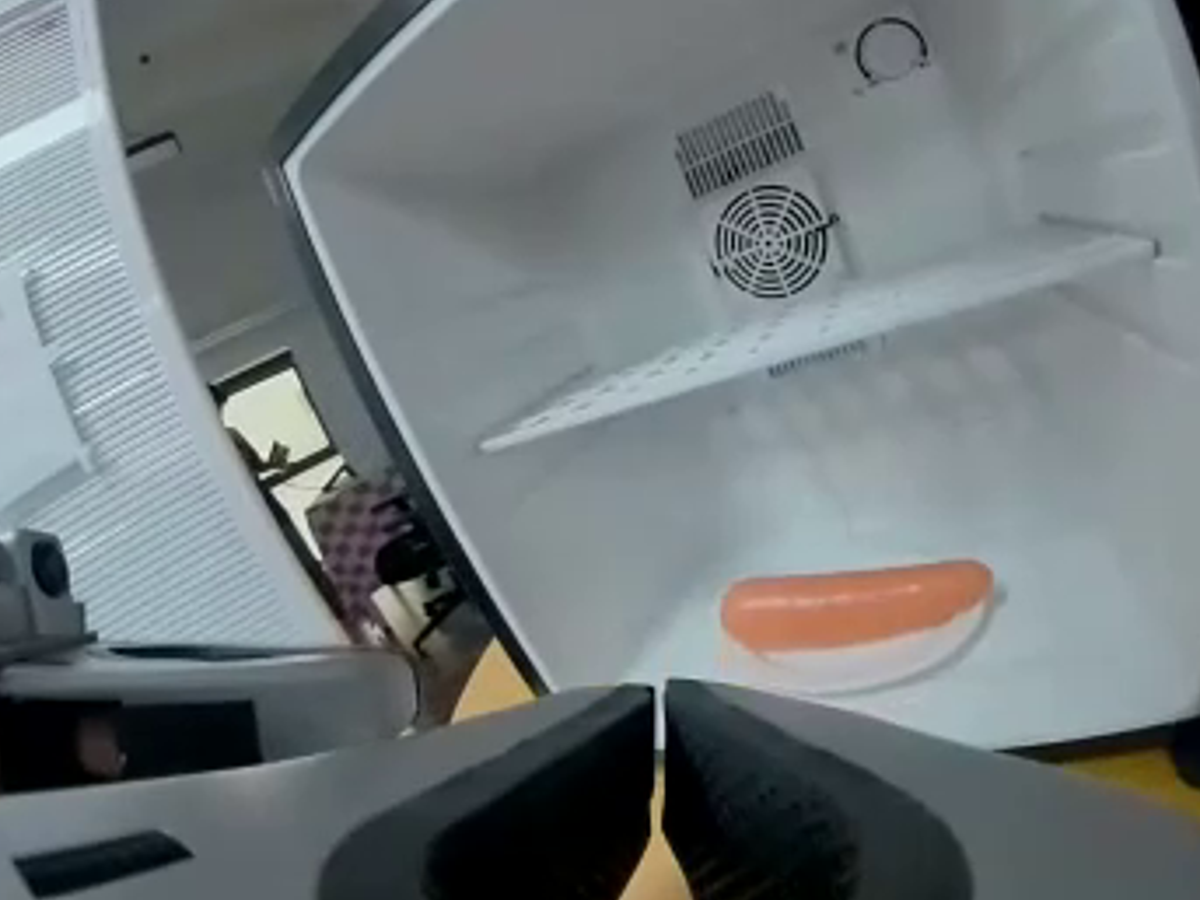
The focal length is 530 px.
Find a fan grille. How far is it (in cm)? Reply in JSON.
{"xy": [767, 239], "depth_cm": 36.0}
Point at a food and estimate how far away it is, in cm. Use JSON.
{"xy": [876, 628], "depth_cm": 30.7}
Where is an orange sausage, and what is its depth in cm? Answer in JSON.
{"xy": [767, 614], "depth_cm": 33.6}
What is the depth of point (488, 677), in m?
0.526
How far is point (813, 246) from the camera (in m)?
0.350
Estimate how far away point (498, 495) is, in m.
0.323
